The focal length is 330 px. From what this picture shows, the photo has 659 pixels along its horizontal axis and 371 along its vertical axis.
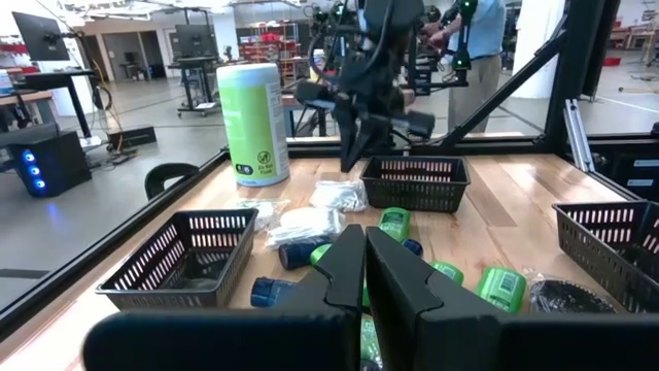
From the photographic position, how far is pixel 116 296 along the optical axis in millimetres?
287

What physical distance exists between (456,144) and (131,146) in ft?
14.948

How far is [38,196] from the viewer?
3.099 m

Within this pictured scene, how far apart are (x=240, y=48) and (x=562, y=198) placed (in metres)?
4.427

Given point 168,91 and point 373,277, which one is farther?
point 168,91

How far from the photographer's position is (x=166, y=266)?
390 millimetres

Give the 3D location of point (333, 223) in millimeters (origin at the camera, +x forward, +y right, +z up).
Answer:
(447, 2, -46)

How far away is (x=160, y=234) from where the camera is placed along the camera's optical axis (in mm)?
397

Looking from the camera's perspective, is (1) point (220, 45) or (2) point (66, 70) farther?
(1) point (220, 45)

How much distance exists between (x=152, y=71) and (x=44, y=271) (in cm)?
353.1

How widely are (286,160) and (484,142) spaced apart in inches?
17.34

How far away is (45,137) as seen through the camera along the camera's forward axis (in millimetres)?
3072

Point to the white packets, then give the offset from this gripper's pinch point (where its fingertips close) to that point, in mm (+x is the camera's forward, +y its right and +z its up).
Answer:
[335,194], offset (424, -5, 10)

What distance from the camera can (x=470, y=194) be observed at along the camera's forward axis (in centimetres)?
55.1

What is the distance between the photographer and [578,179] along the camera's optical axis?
22.70 inches

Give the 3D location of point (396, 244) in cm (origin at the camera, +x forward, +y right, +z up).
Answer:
(8.9, 1.7, -1.5)

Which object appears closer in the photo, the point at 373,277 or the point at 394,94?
the point at 373,277

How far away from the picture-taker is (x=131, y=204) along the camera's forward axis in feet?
9.244
